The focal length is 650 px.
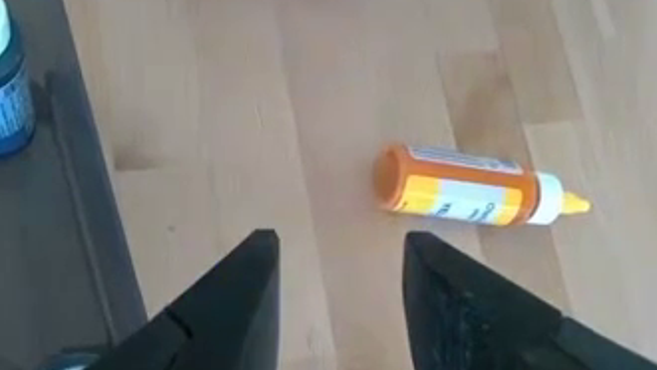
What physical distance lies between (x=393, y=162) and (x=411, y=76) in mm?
70

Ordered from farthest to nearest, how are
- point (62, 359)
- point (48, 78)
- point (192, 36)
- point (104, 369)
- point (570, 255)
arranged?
point (570, 255)
point (192, 36)
point (48, 78)
point (62, 359)
point (104, 369)

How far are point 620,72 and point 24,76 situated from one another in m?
0.360

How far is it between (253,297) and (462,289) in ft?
0.089

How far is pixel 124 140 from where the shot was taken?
30.4cm

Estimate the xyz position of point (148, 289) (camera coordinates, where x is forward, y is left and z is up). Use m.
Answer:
(0.290, 0.083, -0.048)

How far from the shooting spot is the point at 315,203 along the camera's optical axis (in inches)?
13.00

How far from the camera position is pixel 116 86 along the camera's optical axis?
30.9cm

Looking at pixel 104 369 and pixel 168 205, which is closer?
pixel 104 369

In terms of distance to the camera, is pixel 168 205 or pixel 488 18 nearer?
pixel 168 205

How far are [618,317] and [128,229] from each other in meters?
0.274

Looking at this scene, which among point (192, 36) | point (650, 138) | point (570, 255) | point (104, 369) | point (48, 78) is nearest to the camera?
point (104, 369)

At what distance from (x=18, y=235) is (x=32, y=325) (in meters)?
0.040

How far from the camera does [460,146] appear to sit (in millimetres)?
372

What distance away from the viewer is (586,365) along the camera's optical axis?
0.068 meters

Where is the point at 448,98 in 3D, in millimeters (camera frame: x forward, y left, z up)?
(377, -68, 50)

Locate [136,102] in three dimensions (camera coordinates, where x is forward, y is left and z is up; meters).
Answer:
(0.311, 0.095, 0.041)

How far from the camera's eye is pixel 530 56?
40.8cm

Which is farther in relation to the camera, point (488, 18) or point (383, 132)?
point (488, 18)

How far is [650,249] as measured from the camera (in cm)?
40.0

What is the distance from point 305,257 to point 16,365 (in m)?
0.139

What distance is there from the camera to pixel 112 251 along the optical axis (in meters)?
0.288

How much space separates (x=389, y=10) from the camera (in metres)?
0.379
